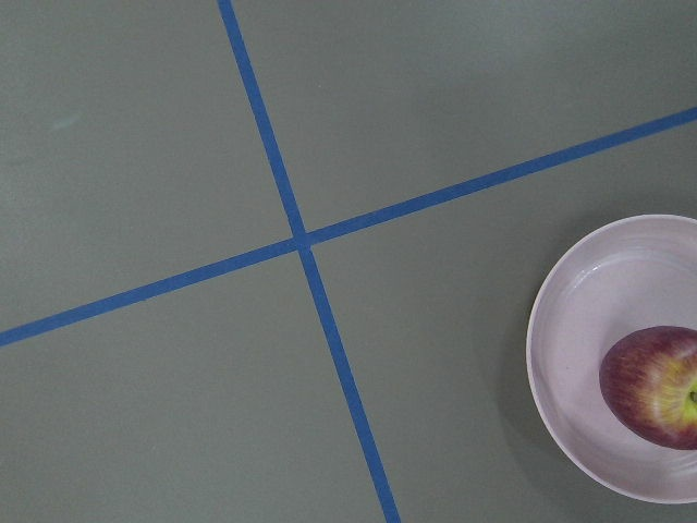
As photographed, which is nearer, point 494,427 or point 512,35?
point 494,427

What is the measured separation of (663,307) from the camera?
0.37 meters

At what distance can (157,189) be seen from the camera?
0.38 metres

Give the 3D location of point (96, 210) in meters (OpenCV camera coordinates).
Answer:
(-0.188, -0.039, 0.377)

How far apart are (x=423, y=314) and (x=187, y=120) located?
0.23m

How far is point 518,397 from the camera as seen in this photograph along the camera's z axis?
1.221 ft

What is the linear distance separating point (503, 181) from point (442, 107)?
0.07m

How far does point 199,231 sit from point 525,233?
0.25 metres

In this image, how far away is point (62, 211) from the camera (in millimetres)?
376

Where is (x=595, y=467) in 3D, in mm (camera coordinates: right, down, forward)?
(170, 140, 347)

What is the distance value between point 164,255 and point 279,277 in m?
0.09

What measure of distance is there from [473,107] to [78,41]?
310 millimetres

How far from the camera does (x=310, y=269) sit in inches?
14.87

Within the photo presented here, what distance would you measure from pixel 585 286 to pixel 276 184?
0.795 ft

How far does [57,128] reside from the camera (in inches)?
15.07

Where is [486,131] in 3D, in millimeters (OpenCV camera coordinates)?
(107, -103, 392)

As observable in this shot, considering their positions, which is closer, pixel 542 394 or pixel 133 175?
pixel 542 394

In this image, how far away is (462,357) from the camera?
0.37 m

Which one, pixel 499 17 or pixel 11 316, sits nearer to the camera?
pixel 11 316

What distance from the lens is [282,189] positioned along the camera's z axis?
0.38 m

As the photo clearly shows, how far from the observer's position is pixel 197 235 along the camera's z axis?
14.86 inches
